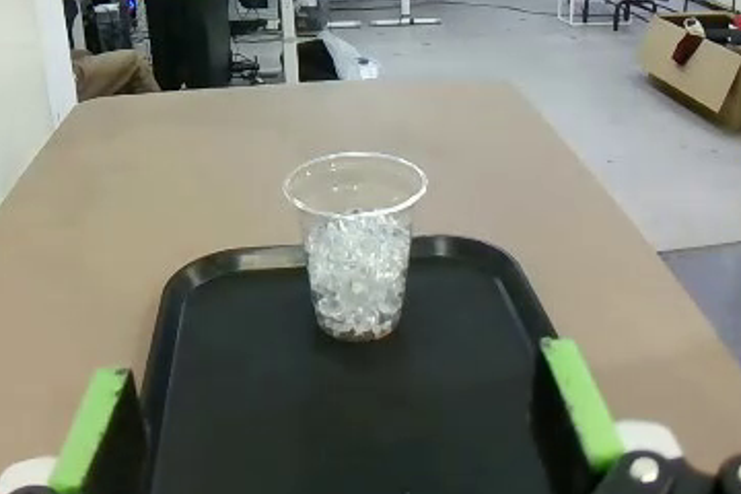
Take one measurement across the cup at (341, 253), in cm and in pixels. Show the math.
Physical span: about 11.8 cm
Endpoints: (325, 331), (362, 154)
Span in pixels = sqrt((362 - 325)^2 + (331 - 154)^2) = 181 px
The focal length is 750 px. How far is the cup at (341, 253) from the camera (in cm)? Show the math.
Depth = focal length * physical span / span in pixels = 750 * 11.8 / 181 = 48.9 cm
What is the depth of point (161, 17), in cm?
308.8
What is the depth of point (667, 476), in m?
0.105
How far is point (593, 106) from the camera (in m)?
3.259
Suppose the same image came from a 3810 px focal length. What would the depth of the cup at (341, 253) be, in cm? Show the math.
Depth = focal length * physical span / span in pixels = 3810 * 11.8 / 181 = 248.4 cm
